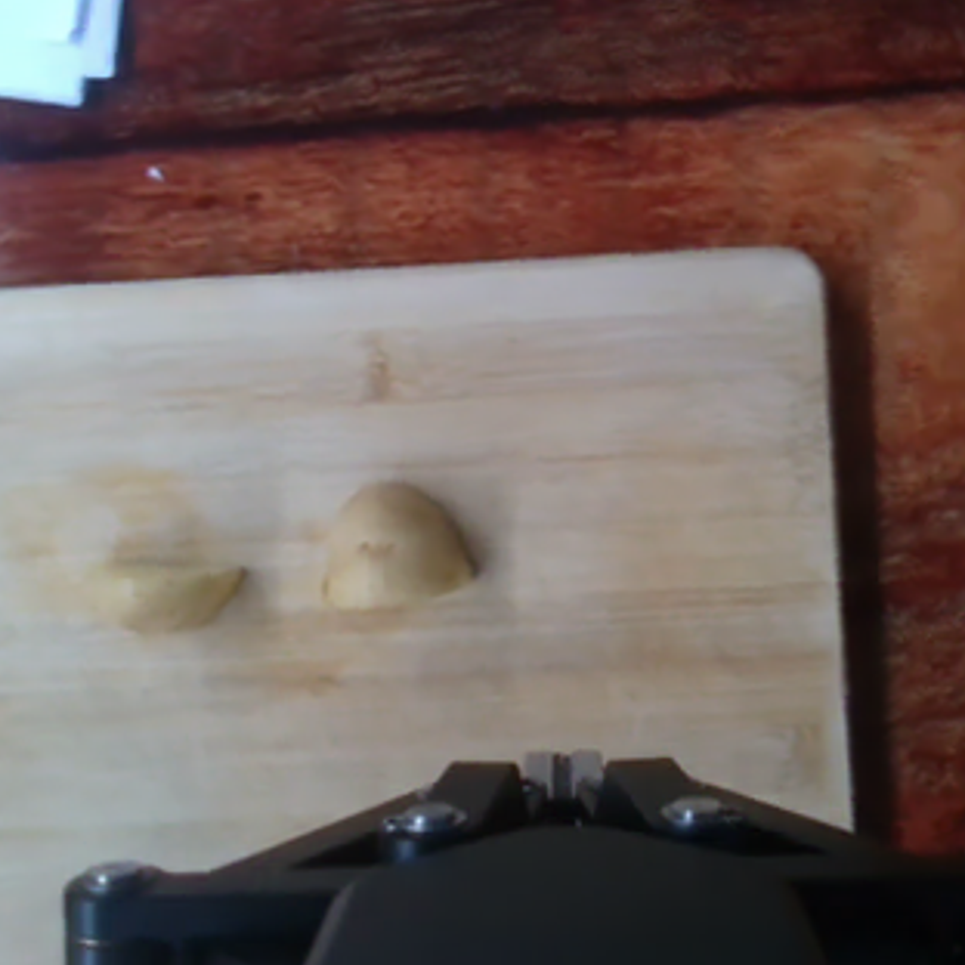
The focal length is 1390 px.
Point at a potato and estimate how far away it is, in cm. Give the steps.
Position in the image: (394, 545)
Edge pixels: (326, 544), (465, 544)
Span in the image = 465 − 326 = 139 px
Physical span ≈ 3.9 cm
Distance = focal length × physical span ÷ span in the image = 1390 × 3.9 ÷ 139 = 39.0 cm
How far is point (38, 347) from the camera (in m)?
0.409
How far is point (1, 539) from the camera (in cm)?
40.9
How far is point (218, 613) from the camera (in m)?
0.407
